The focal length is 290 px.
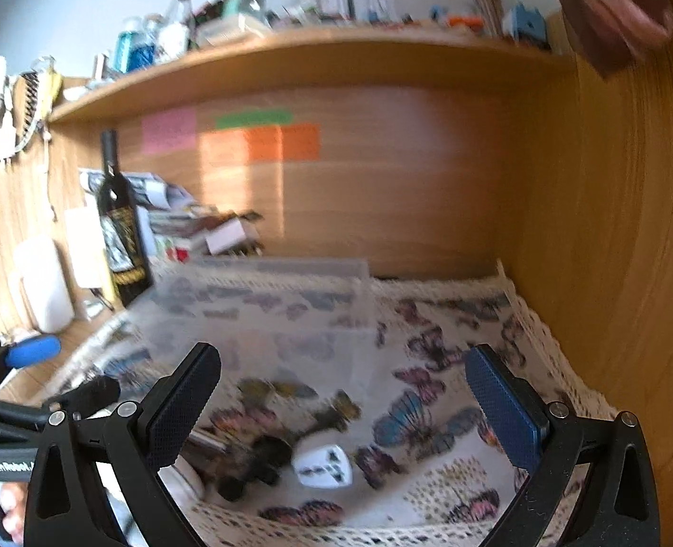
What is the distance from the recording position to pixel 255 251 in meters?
0.484

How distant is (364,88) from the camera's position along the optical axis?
0.400 meters

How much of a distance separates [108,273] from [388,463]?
516mm

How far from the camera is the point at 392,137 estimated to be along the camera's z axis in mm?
430

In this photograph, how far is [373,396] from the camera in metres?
0.261

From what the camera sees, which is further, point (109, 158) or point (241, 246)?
point (241, 246)

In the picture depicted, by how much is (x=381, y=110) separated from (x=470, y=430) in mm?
446

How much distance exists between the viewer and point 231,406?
0.796 feet

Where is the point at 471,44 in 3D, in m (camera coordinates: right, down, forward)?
(0.126, -0.215, 0.190)

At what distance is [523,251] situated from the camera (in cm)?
34.9

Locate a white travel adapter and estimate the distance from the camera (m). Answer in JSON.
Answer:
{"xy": [324, 467], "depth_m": 0.165}

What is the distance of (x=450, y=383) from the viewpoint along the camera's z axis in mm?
271

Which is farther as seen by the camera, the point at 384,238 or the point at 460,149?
the point at 384,238

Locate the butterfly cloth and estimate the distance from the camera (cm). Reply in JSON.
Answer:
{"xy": [445, 426], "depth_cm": 21.0}

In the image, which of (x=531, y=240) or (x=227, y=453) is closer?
(x=227, y=453)

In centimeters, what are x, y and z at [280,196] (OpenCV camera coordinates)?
(-9.8, -13.4, 49.4)

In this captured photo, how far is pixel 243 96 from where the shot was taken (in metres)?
0.421

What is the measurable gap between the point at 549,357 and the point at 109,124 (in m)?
0.863

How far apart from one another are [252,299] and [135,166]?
41.2 centimetres

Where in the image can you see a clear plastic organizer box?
(274, 312)
